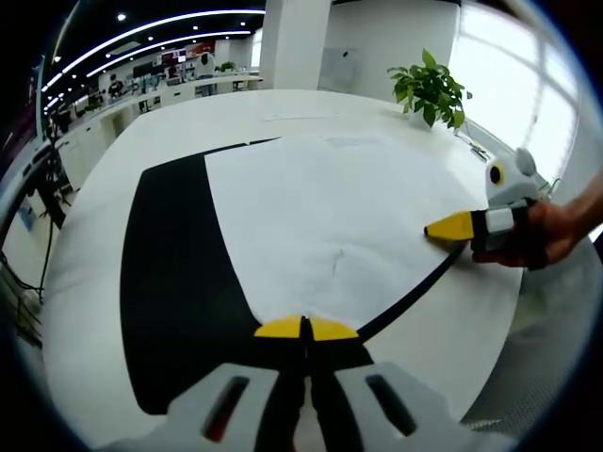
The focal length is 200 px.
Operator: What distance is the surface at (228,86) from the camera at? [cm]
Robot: Roughly 360.9 centimetres.
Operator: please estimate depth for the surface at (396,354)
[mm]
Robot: Roughly 106 millimetres.
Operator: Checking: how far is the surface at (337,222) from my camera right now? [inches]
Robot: Roughly 7.2 inches.
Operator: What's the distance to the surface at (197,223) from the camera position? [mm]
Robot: Roughly 171 millimetres.
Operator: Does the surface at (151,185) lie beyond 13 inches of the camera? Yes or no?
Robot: No.
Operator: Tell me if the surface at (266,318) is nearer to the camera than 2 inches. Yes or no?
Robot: No.
